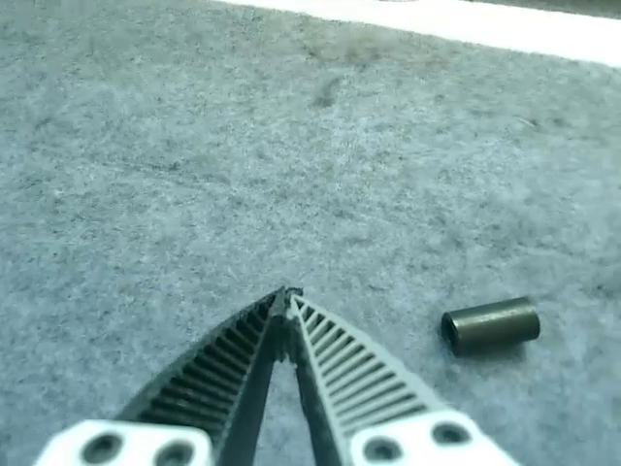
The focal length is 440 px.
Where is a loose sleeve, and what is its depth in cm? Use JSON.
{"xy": [491, 325], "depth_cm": 17.3}
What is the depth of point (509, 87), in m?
0.260
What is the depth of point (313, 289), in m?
0.197
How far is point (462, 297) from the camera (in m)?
0.193
